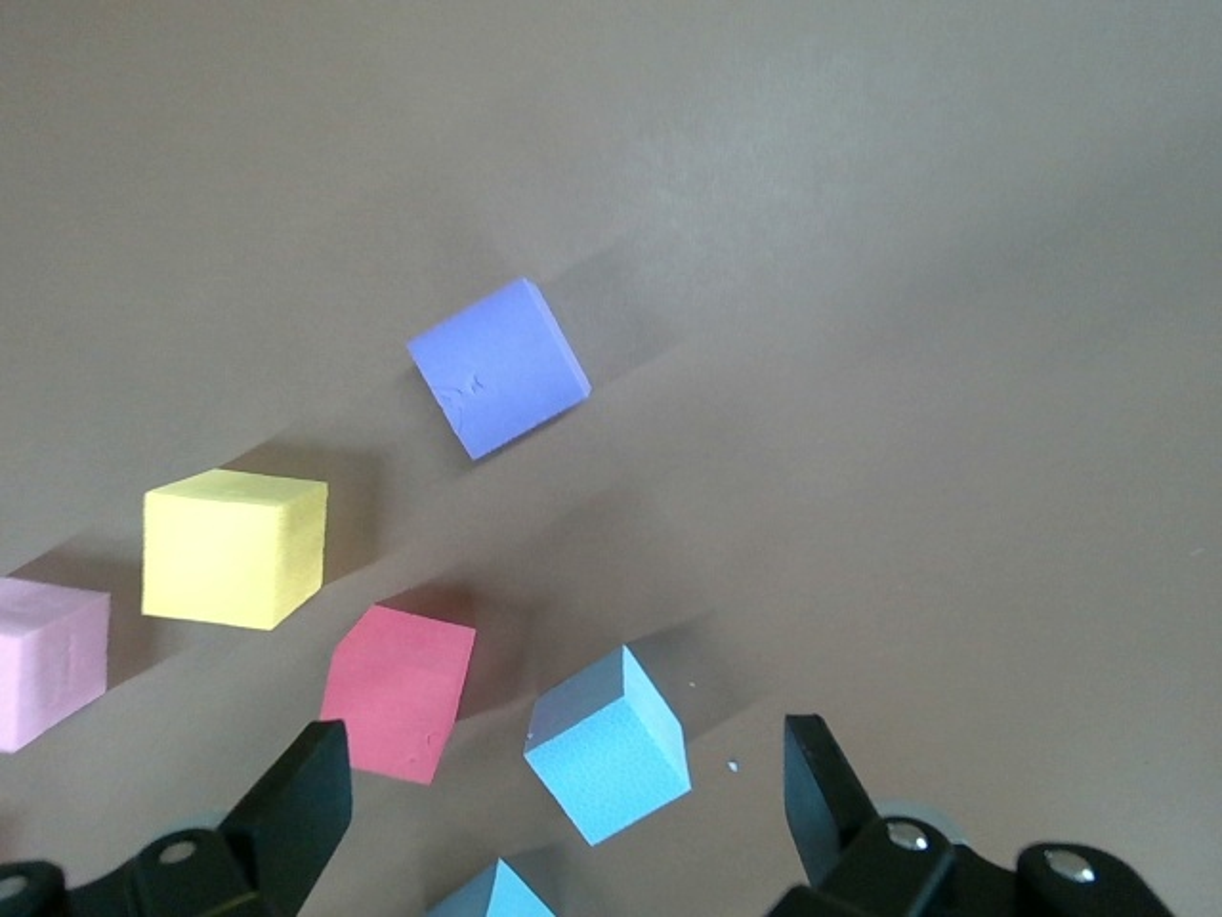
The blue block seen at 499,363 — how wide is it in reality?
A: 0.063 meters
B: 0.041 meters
A: 0.063 meters
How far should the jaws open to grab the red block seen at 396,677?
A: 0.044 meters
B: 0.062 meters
B: 0.062 meters
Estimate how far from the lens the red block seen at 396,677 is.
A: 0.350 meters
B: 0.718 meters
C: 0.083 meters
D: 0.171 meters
A: 0.350 meters
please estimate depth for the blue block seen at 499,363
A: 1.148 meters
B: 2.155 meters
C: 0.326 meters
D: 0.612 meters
C: 0.326 meters
